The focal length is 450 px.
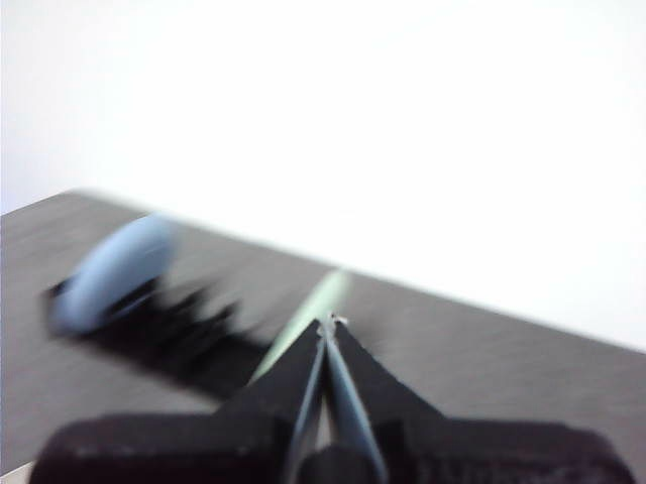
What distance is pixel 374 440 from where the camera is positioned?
0.239 feet

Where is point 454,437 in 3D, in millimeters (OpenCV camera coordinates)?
(15, 24, 56)

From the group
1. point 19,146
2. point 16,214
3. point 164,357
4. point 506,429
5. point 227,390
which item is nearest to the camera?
point 506,429

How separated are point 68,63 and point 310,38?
1.784ft

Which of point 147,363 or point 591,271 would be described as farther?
point 591,271

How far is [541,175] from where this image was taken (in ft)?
2.316

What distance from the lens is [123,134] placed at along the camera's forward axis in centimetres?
97.8

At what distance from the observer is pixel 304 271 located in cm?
87.7

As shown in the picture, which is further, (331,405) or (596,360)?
(596,360)

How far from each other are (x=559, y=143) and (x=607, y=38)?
14.6cm

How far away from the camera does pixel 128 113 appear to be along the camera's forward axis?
0.952 metres

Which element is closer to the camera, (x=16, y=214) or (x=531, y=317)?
(x=531, y=317)

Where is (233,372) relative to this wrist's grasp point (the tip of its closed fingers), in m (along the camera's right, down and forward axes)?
(-0.135, 0.157, 0.497)

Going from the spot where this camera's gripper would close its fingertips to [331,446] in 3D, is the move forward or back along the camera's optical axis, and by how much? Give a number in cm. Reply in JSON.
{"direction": "back", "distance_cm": 4.3}

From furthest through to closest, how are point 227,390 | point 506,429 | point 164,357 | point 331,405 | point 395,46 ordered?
point 395,46
point 164,357
point 227,390
point 331,405
point 506,429

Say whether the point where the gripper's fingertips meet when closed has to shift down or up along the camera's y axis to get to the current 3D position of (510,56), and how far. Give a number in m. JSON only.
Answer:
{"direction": "up", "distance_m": 0.287}

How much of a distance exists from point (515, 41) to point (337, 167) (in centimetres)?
34.7

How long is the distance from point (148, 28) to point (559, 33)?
704 millimetres

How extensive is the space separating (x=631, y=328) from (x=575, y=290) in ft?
0.353

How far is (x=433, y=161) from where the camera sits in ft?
2.509

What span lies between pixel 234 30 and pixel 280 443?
0.855 meters

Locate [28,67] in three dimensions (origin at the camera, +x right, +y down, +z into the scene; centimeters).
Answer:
(-65.0, -37.4, 97.8)

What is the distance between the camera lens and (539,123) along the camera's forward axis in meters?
0.674

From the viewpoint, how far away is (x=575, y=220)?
2.344 feet

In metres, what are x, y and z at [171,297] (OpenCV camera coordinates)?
(-0.271, 0.097, 0.771)

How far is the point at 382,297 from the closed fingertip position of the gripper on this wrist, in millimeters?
704

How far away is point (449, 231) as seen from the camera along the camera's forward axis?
0.807 meters
